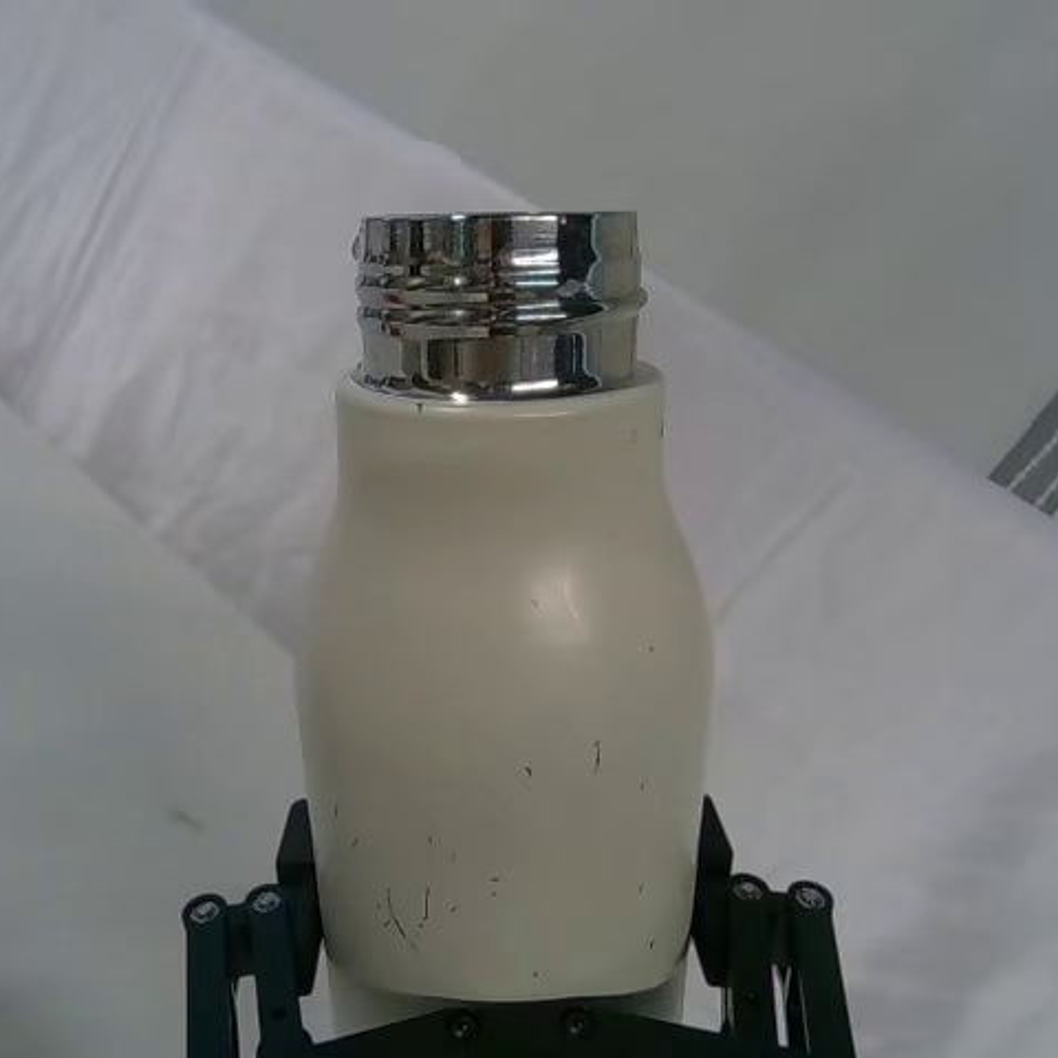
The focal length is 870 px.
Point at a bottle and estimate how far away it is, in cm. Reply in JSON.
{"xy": [508, 655], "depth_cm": 11.4}
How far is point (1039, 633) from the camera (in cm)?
44.3
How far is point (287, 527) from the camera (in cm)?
61.2
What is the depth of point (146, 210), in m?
0.638
